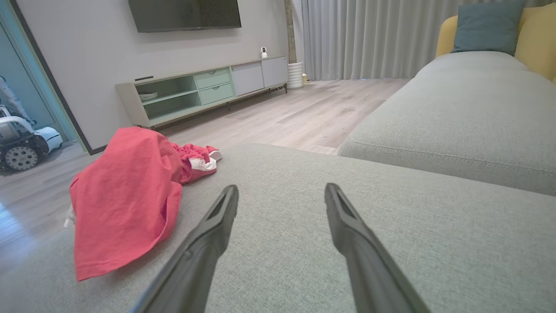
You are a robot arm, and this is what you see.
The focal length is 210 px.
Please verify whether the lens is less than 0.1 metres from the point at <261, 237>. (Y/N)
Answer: N
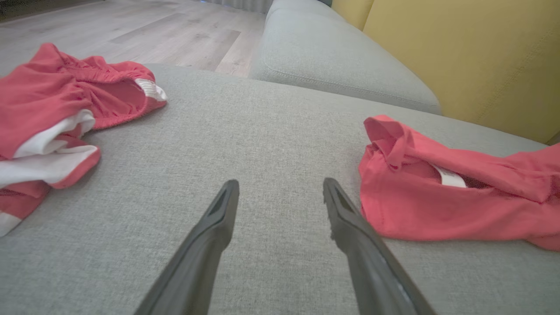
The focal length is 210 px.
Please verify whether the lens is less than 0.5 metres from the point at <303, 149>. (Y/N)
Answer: Y
